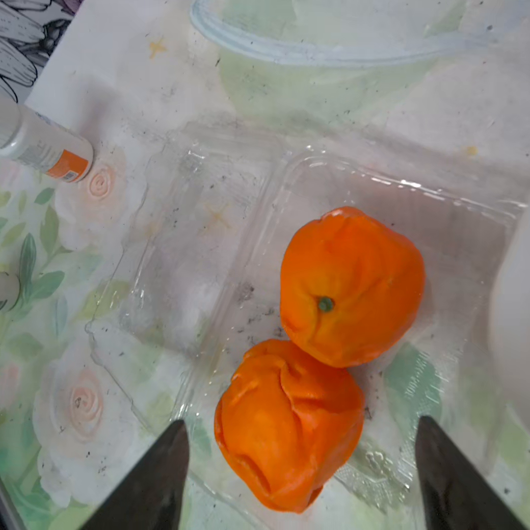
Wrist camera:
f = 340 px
If this photo were printed as a transparency, would the bottle near (4, 127) appear on the right or left when viewed face-down?
right
Quick one: tapping the bottle near (4, 127) to move it farther from the orange near (350, 265). left or right side, as seen in the image?
right
Would the bottle near (4, 127) need a longer hook than the orange near (350, 265) to pull it in to the camera?
yes
If a lamp at the camera lit two equally pale objects, which would get less light, the orange near (350, 265) or the bottle near (4, 127)?
the bottle
Which way should the orange near (350, 265) be pushed to move it toward the middle of the photo, left or right?
left
